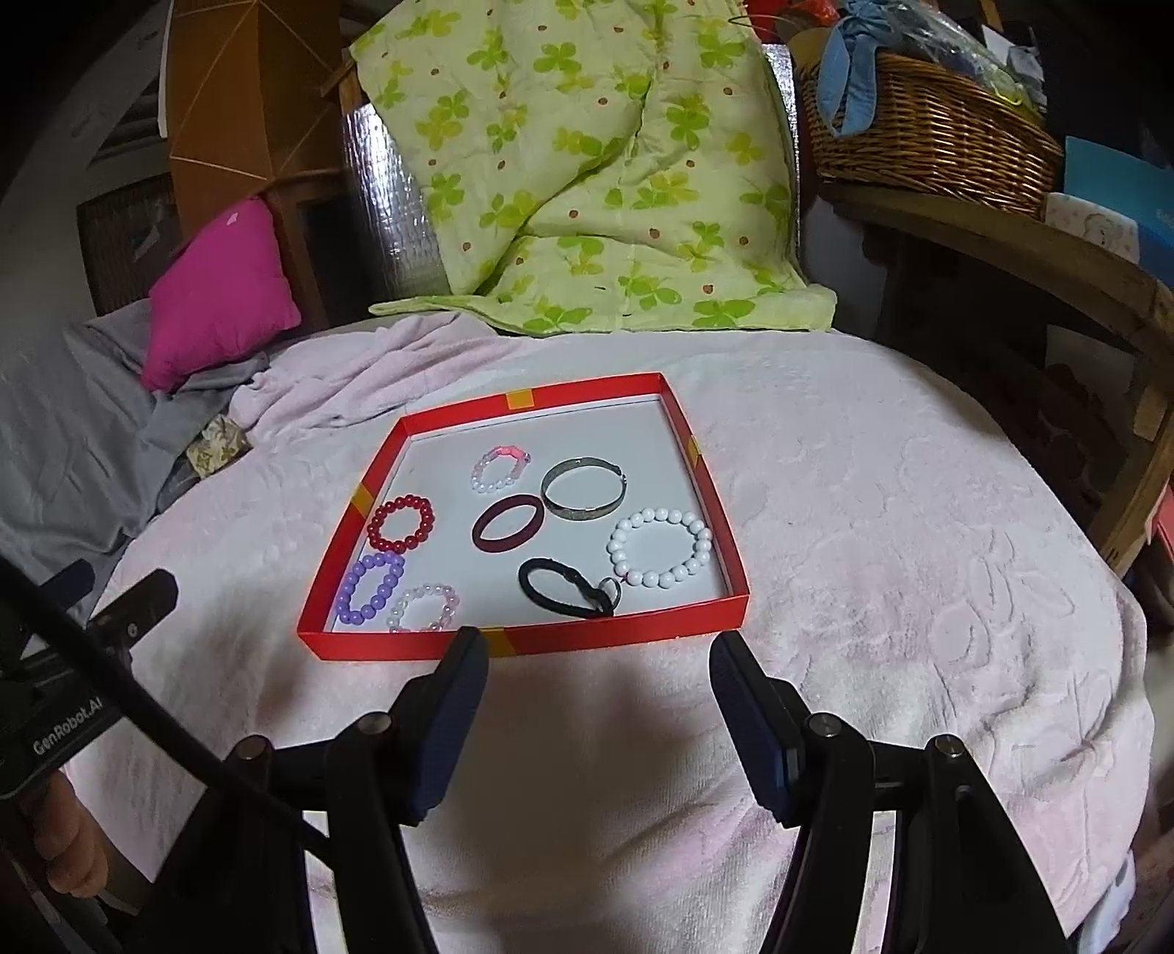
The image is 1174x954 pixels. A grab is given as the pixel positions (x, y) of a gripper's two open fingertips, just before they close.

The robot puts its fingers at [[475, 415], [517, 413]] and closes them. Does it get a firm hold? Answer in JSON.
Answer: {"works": false, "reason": "too_narrow"}

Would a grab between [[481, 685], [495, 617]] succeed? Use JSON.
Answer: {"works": true}

